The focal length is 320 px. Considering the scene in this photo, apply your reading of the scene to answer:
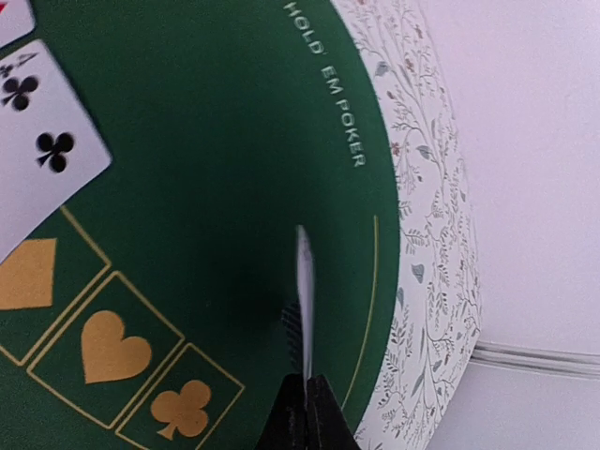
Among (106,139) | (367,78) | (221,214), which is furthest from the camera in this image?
(367,78)

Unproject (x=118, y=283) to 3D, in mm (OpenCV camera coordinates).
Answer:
(-69, 23, 106)

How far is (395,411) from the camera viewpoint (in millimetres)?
266

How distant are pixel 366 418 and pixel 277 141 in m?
0.226

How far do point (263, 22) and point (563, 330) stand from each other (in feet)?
1.925

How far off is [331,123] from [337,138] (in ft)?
0.035

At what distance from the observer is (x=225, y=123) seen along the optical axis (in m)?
0.139

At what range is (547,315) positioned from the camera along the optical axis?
0.397 metres

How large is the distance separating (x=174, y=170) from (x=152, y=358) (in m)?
0.078

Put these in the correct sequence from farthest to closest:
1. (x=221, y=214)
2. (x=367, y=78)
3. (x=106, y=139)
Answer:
(x=367, y=78), (x=221, y=214), (x=106, y=139)

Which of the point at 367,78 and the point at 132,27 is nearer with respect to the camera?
the point at 132,27

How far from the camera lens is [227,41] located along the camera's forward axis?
0.137m

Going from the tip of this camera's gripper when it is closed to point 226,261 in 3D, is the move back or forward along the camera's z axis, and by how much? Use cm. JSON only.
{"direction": "forward", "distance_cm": 4.7}

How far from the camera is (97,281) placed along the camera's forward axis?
3.92 inches

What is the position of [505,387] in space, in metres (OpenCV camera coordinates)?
(0.356, 0.286, 0.427)

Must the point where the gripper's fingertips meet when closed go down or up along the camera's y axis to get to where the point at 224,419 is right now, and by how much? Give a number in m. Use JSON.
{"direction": "down", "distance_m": 0.046}

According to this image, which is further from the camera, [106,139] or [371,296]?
[371,296]

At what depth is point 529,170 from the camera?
0.337 meters

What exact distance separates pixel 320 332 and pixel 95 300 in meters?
0.128

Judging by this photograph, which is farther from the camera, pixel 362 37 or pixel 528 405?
pixel 528 405

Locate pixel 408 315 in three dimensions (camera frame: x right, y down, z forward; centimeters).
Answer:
(9.7, 8.4, 27.1)

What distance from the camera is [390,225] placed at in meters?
0.241

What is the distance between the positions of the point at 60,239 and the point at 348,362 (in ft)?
0.613

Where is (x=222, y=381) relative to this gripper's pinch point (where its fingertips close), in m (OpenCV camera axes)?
(-0.039, 0.023, 0.044)

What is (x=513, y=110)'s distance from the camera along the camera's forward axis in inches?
12.46

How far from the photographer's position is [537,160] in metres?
0.324

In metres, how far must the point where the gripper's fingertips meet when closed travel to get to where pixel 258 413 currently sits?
0.081
